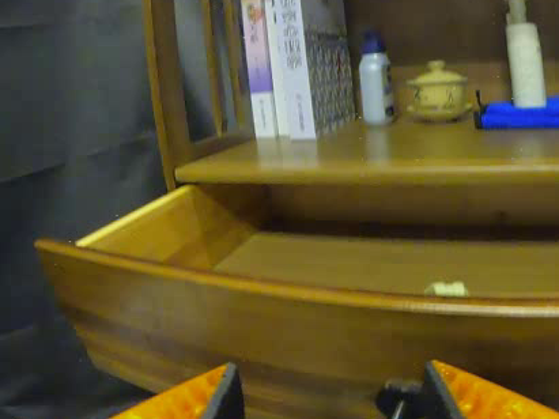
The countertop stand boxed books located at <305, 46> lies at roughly 457 millimeters from the camera.
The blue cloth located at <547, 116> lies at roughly 410 millimeters from the camera.
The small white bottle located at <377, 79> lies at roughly 507 millimeters from the camera.
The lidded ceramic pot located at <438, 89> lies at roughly 486 millimeters from the camera.
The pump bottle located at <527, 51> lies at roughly 458 millimeters from the camera.
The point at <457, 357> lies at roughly 156 millimeters from the camera.
